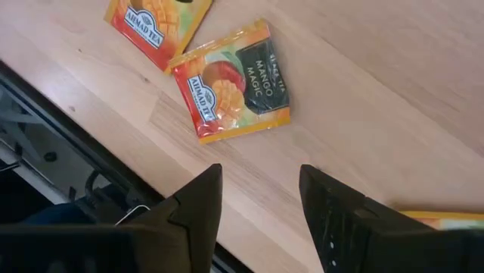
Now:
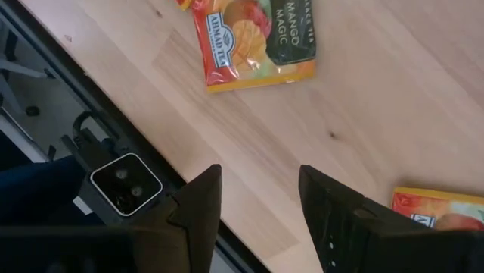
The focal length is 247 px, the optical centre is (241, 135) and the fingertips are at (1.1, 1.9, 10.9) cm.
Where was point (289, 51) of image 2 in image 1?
[265, 102]
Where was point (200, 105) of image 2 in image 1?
[196, 155]
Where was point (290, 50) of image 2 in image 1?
[266, 100]
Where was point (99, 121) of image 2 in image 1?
[108, 177]
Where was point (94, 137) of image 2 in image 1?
[106, 196]
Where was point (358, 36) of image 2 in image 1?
[323, 81]
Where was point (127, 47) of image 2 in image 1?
[124, 110]
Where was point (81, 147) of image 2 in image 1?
[94, 207]
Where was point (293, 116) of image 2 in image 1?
[281, 156]
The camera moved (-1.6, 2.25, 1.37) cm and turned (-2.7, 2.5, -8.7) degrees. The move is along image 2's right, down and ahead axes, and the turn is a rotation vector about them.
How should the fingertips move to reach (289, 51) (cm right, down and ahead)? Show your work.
In image 1: (265, 102)
Lens distortion: small
Without the rotation = (265, 102) rotated by (2.7, -2.5, 8.7) degrees = (260, 93)
Parallax in y = 93 - 51 = 42 px
Pixels from centre = 93 - 135 = -42 px
Depth = (focal length * move down - pixels from centre * move ahead) / parallax = (247 * 2.25 - (-42) * 1.37) / 42 = (555.75 - (-57.54)) / 42 = 613.29 / 42 = 14.6 cm
Right of the camera = (x - centre x) * depth / focal length = (289 - 241) * 14.6 / 247 = 2.8 cm
Down from the camera = (y - centre y) * depth / focal length = (51 - 135) * 14.6 / 247 = -5.0 cm
From the fingertips = (right, down, depth) - fingertips = (2.8, -5.0, 14.6) - (1.1, 1.9, 10.9) = (1.7, -6.9, 3.7) cm
Would closing now pinch that exact spot? no
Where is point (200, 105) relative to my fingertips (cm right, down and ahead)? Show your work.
In image 1: (196, 155)
Lens distortion: small
Without the rotation = (196, 155) rotated by (2.7, -2.5, 8.7) degrees = (183, 136)
Parallax in y = 136 - 105 = 31 px
Pixels from centre = 136 - 135 = 1 px
Depth = (focal length * move down - pixels from centre * move ahead) / parallax = (247 * 2.25 - 1 * 1.37) / 31 = (555.75 - 1.37) / 31 = 554.38 / 31 = 17.9 cm
Right of the camera = (x - centre x) * depth / focal length = (200 - 241) * 17.9 / 247 = -3.0 cm
Down from the camera = (y - centre y) * depth / focal length = (105 - 135) * 17.9 / 247 = -2.2 cm
From the fingertips = (right, down, depth) - fingertips = (-3.0, -2.2, 17.9) - (1.1, 1.9, 10.9) = (-4.1, -4.1, 7.0) cm
Would closing now pinch that exact spot? no
